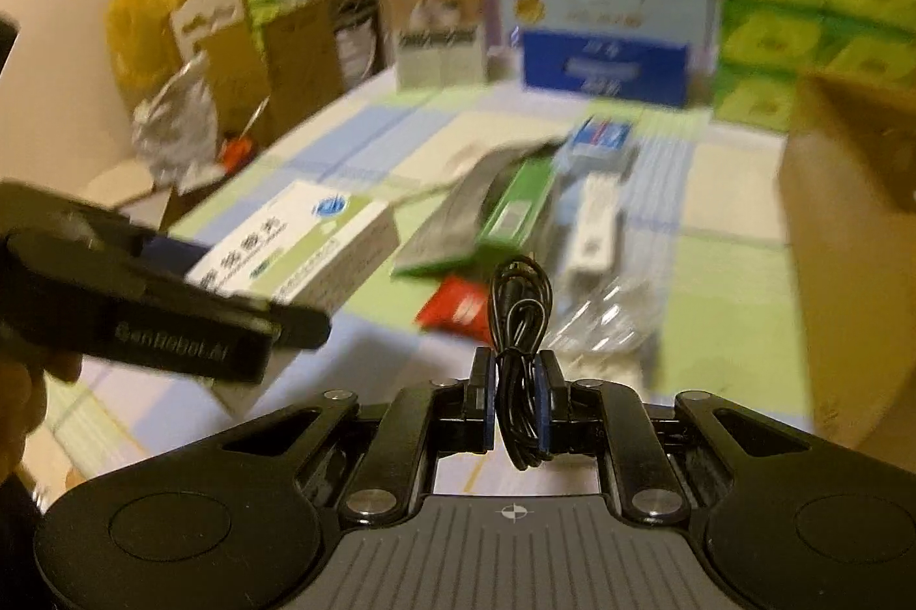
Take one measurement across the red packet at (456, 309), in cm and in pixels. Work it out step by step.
Real size ≈ 3.8 cm
Opposite edges: (451, 334), (464, 279)
Size in the image = sqrt((464 - 451)^2 + (334 - 279)^2) = 57 px
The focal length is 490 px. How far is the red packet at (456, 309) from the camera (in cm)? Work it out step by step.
Depth = focal length * real size / size in the image = 490 * 3.8 / 57 = 32.7 cm
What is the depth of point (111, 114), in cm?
120.6
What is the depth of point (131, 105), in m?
1.25
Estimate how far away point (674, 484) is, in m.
0.06
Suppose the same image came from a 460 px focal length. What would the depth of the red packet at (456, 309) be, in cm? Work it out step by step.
Depth = focal length * real size / size in the image = 460 * 3.8 / 57 = 30.7 cm
